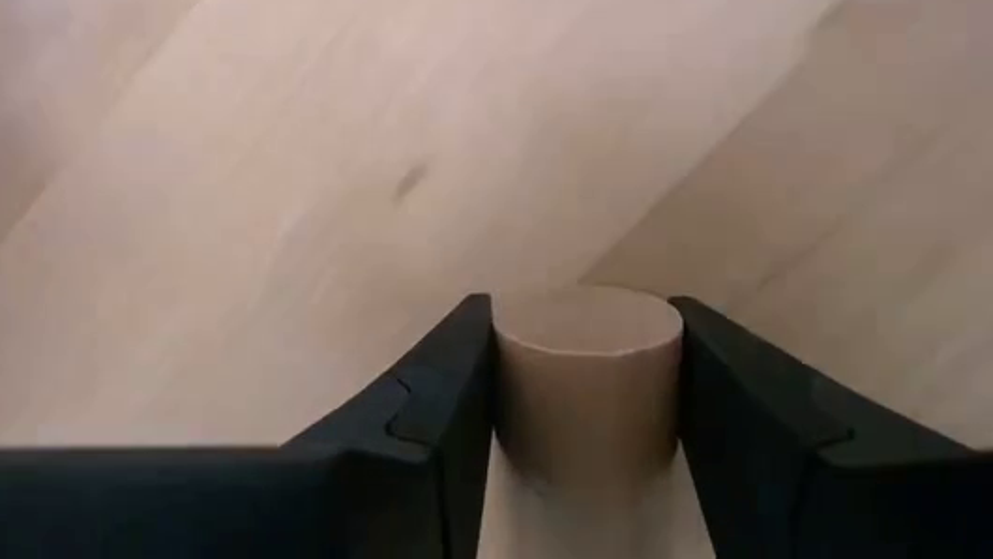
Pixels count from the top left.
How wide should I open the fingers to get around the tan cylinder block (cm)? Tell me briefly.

Edge to edge, the tan cylinder block spans 2.5 centimetres.

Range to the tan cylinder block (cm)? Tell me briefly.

The range from the camera to the tan cylinder block is 8.3 centimetres.

